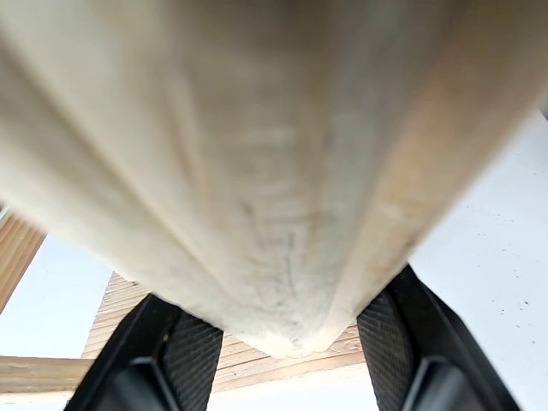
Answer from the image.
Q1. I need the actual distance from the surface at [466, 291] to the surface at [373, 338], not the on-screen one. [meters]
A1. Roughly 0.168 meters.

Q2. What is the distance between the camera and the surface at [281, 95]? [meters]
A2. Roughly 0.036 meters.

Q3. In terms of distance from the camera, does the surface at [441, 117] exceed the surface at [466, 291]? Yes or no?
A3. No.

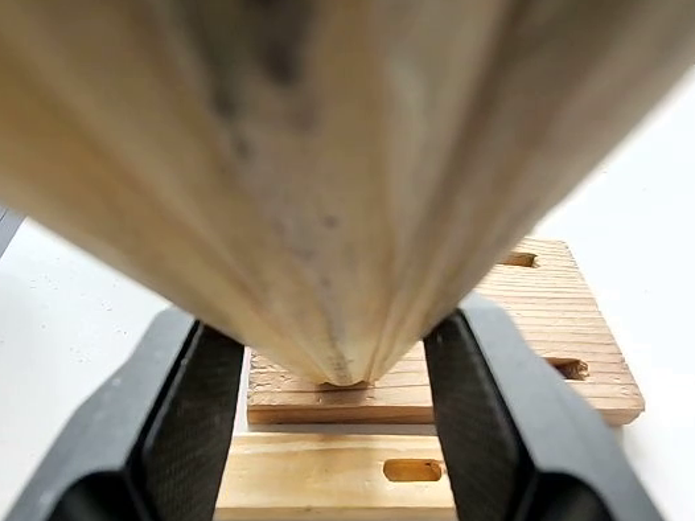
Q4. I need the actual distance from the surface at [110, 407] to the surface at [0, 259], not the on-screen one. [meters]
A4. Roughly 0.283 meters.

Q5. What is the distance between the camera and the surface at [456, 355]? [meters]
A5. Roughly 0.071 meters.

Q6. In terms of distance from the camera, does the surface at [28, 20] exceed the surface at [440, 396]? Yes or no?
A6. No.

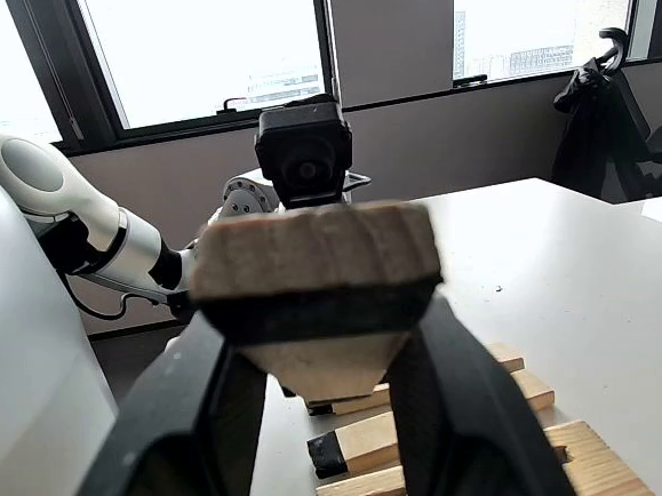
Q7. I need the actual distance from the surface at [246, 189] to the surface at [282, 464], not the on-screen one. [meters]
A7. Roughly 0.252 meters.

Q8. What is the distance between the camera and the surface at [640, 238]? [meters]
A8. Roughly 0.559 meters.

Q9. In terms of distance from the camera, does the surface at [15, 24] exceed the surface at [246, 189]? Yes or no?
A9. Yes.

